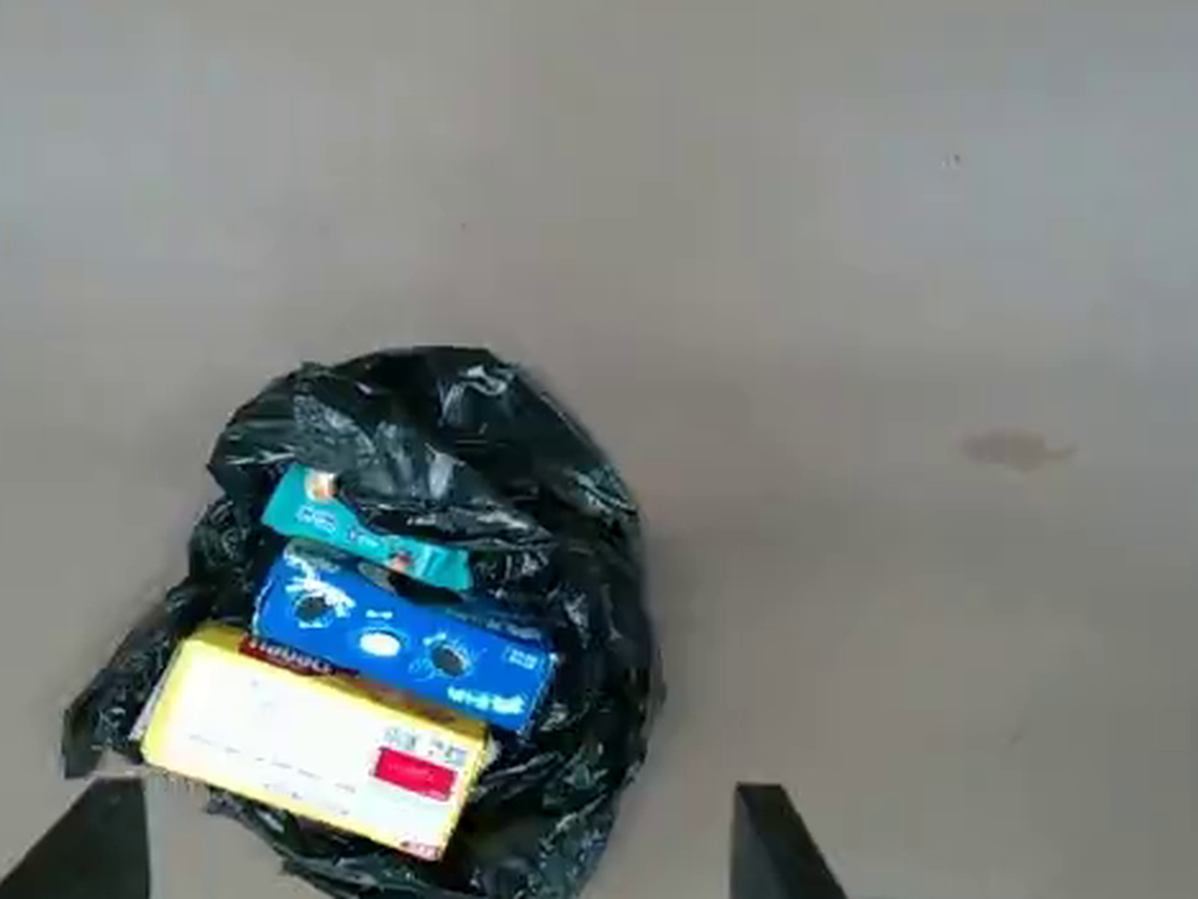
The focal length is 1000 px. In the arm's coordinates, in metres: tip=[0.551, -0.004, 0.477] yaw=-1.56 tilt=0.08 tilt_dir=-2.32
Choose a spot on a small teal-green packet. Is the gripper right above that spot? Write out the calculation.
Small teal-green packet: at (354, 531)
Spot straight below the gripper: (454, 438)
Error right in the picture ≈ -0.057 m
Error up in the picture ≈ -0.052 m
Picture right, in the arm's axes = (cos(yaw), sin(yaw)) = (cos(-1.56), sin(-1.56)) = (0.011, -1.000)
Picture up, in the arm's axes = (-sin(yaw), cos(yaw)) = (1.000, 0.011)
Move = error right · picture right + error up · picture up = -0.057 · (0.011, -1.000) + (-0.052) · (1.000, 0.011) = (-0.053, 0.056) m
New position = tip + move = (0.551, -0.004) + (-0.053, 0.056) = (0.498, 0.052) m
Length of the move = √((-0.053)² + 0.056²) = 0.077 m
Lined up (within 0.02 m)? 0.077 ≥ 0.02, so no
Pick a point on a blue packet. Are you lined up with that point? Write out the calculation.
Blue packet: at (405, 641)
Spot straight below the gripper: (454, 438)
Error right in the picture ≈ -0.030 m
Error up in the picture ≈ -0.124 m
Picture right, in the arm's axes = (cos(yaw), sin(yaw)) = (cos(-1.56), sin(-1.56)) = (0.011, -1.000)
Picture up, in the arm's axes = (-sin(yaw), cos(yaw)) = (1.000, 0.011)
Move = error right · picture right + error up · picture up = -0.030 · (0.011, -1.000) + (-0.124) · (1.000, 0.011) = (-0.124, 0.029) m
New position = tip + move = (0.551, -0.004) + (-0.124, 0.029) = (0.427, 0.025) m
Length of the move = √((-0.124)² + 0.029²) = 0.127 m
Lined up (within 0.02 m)? 0.127 ≥ 0.02, so no
